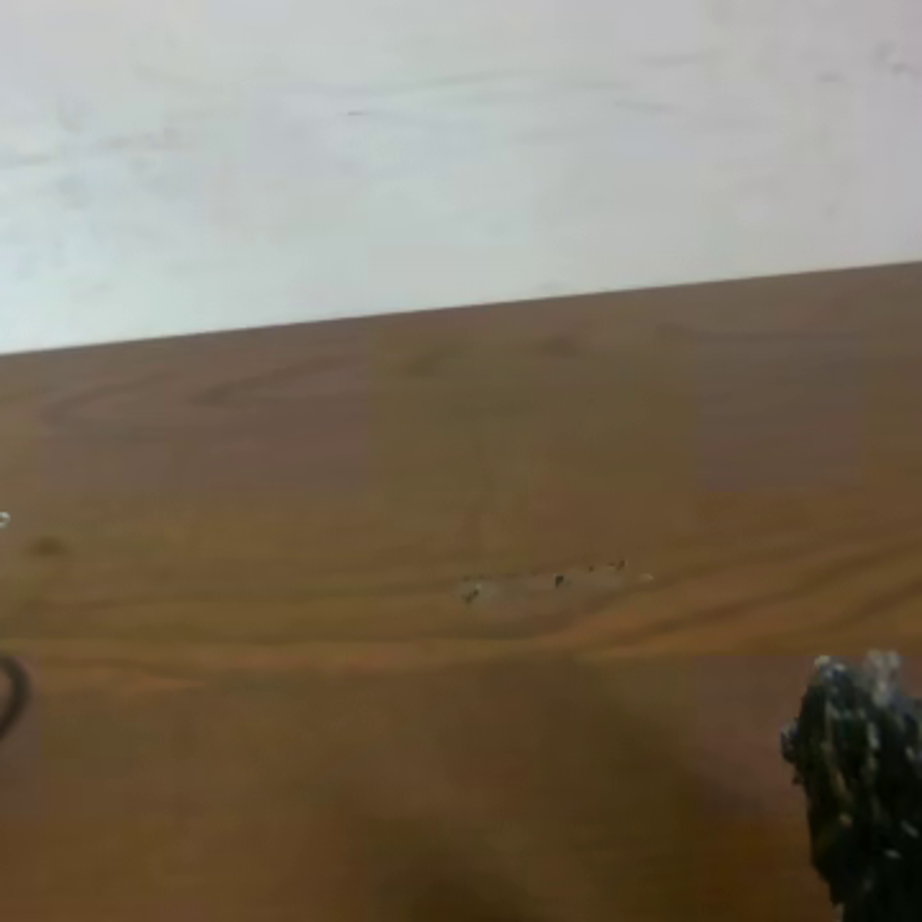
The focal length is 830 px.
| Euclidean distance to the small scuff at pixel <546, 587> from fingertips | 26.8 cm. |
